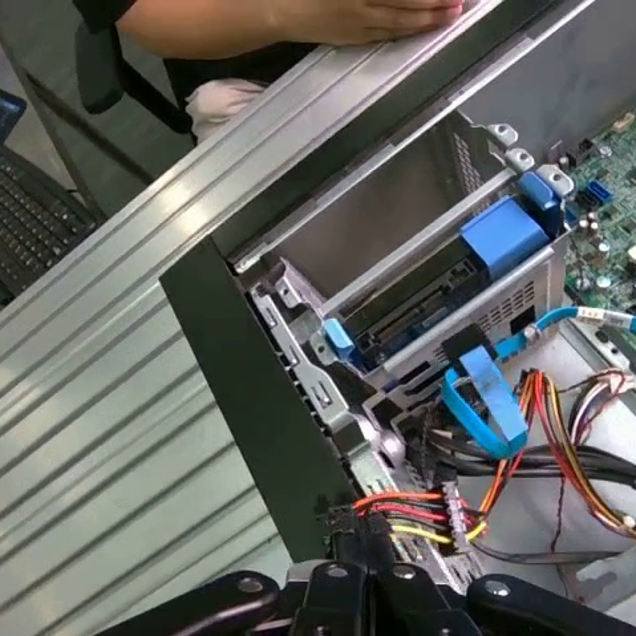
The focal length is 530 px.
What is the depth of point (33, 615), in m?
0.449
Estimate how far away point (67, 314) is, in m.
0.550
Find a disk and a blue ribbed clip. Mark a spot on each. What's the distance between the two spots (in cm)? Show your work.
Disk: pixel (417, 318), depth ≈ 23.5 cm
Blue ribbed clip: pixel (503, 233), depth ≈ 22.5 cm
Difference in the image plane ≈ 5.0 cm
Depth difference = 23.5 − 22.5 = 1.0 cm
Total distance = √(difference in the image plane² + depth difference²) = √(5.0² + 1.0²) = 5.1 cm
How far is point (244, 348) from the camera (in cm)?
23.9
